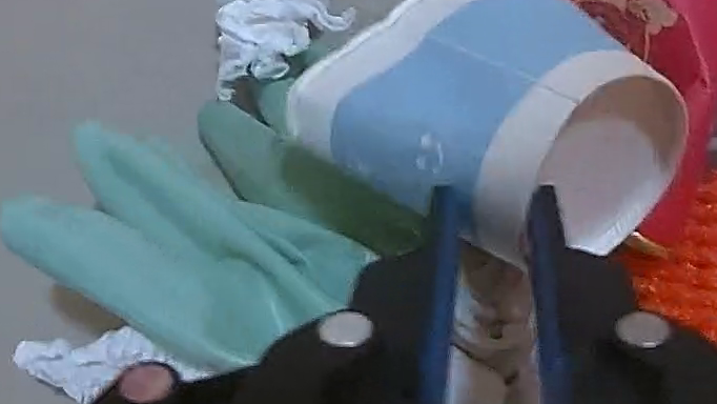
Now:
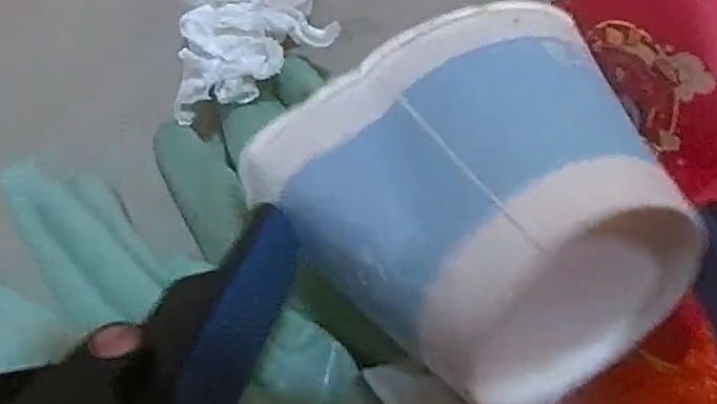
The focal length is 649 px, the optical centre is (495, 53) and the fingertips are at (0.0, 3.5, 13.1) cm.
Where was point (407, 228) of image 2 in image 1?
[457, 113]
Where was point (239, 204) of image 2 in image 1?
[281, 150]
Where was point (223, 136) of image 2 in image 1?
[257, 108]
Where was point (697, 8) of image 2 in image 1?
out of view
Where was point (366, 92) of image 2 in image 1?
[395, 36]
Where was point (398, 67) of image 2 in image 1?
[420, 16]
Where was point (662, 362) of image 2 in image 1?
[654, 245]
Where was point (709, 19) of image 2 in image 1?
out of view
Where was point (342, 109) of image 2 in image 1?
[376, 50]
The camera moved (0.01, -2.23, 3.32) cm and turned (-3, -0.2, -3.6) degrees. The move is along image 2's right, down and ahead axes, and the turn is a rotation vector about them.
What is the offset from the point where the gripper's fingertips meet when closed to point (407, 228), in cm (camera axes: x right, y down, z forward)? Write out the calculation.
Match in image 1: (457, 113)
Lens distortion: small
Without the rotation = (457, 113) rotated by (3, 0.2, 3.6) degrees = (457, 76)
Disparity in y = 76 - 228 = -152 px
Pixels from centre = 76 - 53 = 23 px
Depth = (focal length * move down - pixels from centre * move ahead) / disparity = (649 * (-2.23) - 23 * 3.32) / (-152) = (-1447.27 - 76.36) / (-152) = -1523.63 / (-152) = 10.0 cm
Right of the camera = (x - centre x) * depth / focal length = (407 - 495) * 10.0 / 649 = -1.4 cm
Down from the camera = (y - centre y) * depth / focal length = (228 - 53) * 10.0 / 649 = 2.7 cm
Offset = (right, down, depth) - fingertips = (-1.4, 2.7, 10.0) - (0.0, 3.5, 13.1) = (-1.4, -0.8, -3.1) cm
Is that point where the fingertips would close? maybe
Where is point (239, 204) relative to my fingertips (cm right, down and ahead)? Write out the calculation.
Match in image 1: (281, 150)
Lens distortion: too large to triangulate
Depth ≈ 15.9 cm
Right of the camera ≈ -6.8 cm
Down from the camera ≈ 4.0 cm
Offset = (right, down, depth) - fingertips = (-6.8, 4.0, 15.9) - (0.0, 3.5, 13.1) = (-6.8, 0.5, 2.8) cm
Is that point where the fingertips would close? no
